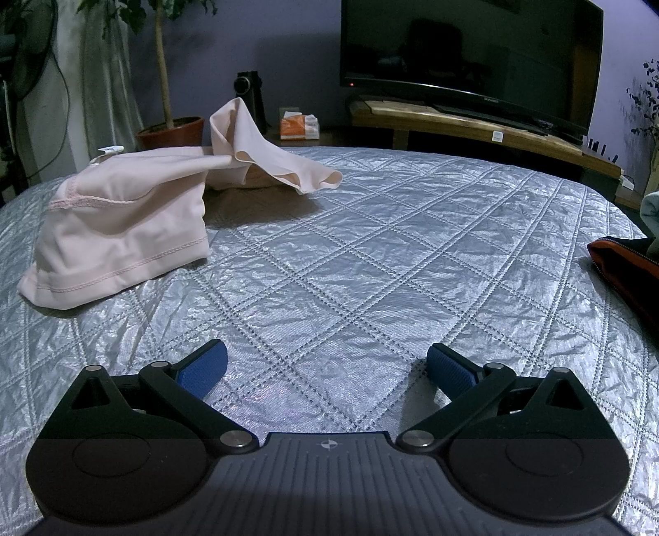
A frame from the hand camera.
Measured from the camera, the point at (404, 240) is 24.2 cm away.
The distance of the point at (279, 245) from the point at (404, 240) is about 9.9 cm.
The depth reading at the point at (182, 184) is 19.3 cm.
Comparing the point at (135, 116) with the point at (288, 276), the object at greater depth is the point at (135, 116).
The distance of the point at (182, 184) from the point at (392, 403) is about 19.2 cm.
